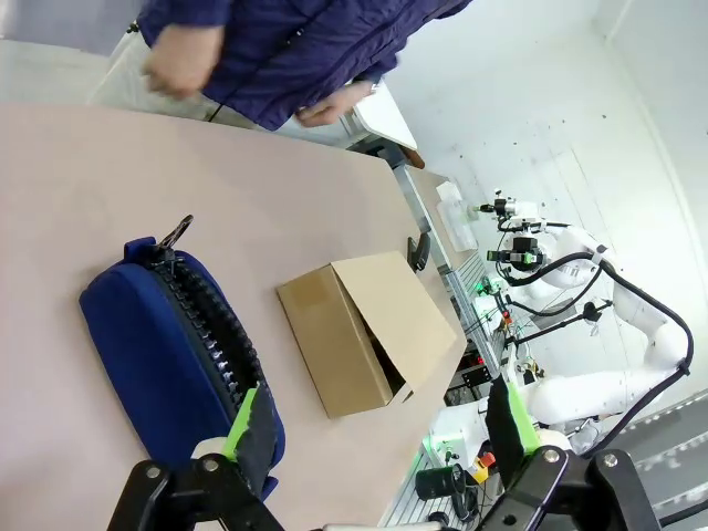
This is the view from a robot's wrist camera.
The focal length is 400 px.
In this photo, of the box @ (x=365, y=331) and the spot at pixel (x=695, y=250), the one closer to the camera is the box @ (x=365, y=331).
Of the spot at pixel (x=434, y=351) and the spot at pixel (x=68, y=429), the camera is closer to the spot at pixel (x=68, y=429).
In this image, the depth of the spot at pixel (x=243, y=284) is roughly 46.2 cm.
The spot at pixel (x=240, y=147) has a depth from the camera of 55.7 cm.
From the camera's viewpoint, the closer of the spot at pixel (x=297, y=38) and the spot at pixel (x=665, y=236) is the spot at pixel (x=297, y=38).
